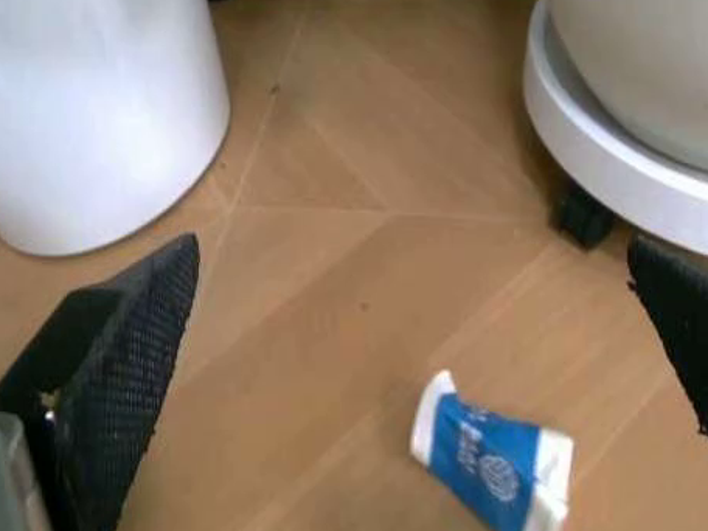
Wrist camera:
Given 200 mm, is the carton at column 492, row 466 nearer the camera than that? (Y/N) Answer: N
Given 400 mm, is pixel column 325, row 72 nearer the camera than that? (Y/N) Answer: N
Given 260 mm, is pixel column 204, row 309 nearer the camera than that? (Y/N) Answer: N
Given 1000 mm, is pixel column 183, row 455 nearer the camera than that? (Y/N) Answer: Y
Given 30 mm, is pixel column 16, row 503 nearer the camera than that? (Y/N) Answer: N
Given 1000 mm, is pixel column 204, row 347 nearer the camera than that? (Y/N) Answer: Y
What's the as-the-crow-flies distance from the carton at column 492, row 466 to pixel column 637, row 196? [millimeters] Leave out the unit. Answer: 229
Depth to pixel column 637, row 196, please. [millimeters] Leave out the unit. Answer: 443
